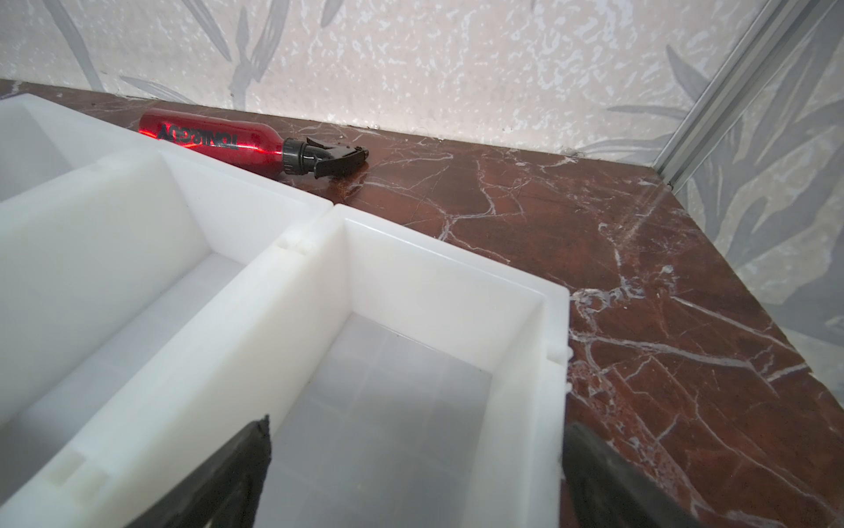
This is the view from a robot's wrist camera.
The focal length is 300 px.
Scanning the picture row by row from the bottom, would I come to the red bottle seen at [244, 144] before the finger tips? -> No.
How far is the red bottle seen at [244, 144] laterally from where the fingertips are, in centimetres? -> 14.3 cm left, roughly.
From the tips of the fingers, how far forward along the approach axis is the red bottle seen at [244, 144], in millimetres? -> 219 mm or so.
